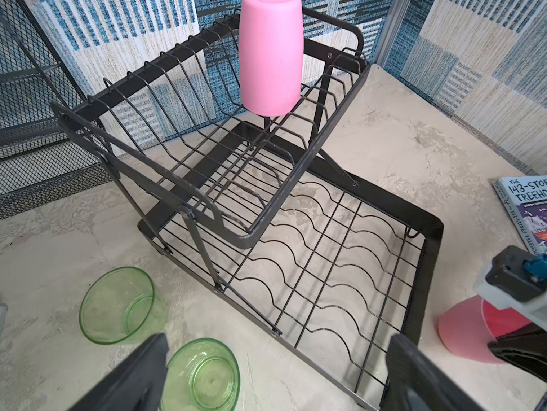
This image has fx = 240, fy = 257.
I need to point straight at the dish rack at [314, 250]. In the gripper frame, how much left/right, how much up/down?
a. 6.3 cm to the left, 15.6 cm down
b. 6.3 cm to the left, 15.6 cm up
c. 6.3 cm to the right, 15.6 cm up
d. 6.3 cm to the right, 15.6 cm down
d
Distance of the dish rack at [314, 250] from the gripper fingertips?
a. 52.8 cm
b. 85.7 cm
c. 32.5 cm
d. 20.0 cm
c
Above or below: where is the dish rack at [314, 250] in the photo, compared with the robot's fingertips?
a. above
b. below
a
